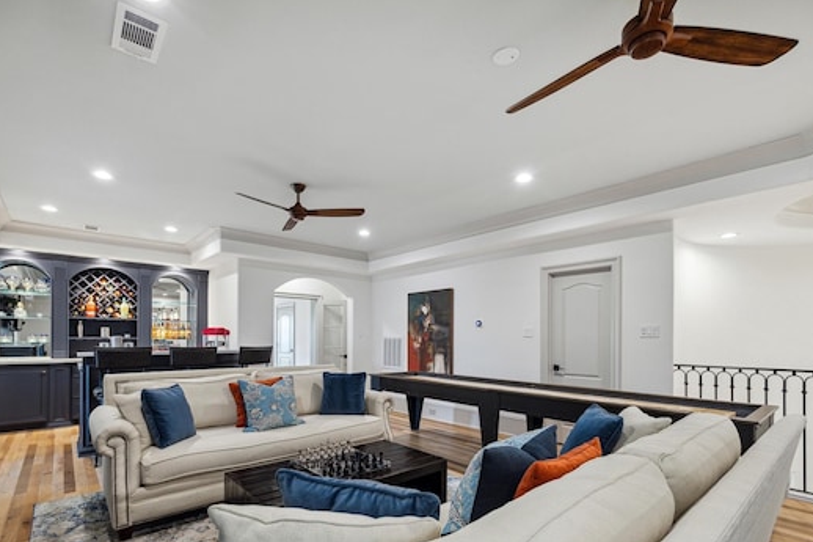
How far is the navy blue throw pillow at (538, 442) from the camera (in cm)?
146.1
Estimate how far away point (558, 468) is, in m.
1.146
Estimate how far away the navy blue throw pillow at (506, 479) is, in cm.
116.0
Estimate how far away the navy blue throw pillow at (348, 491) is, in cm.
103.2
